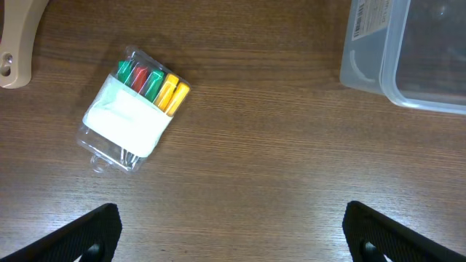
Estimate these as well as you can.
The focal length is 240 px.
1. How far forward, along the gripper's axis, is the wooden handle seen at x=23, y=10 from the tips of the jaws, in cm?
Looks like 17.7 cm.
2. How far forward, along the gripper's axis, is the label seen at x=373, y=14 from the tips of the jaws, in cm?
Looks like 13.1 cm.
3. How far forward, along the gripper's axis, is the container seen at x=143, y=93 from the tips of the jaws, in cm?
Looks like 14.5 cm.
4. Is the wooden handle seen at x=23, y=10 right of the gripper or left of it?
Looks like left.
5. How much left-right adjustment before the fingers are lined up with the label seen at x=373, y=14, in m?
My estimate is 0.108 m right.
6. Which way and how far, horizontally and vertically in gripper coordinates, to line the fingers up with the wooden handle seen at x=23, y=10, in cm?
Move the gripper 19.7 cm left and 7.7 cm up.
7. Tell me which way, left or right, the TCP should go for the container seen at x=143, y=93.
It's left for the container seen at x=143, y=93.
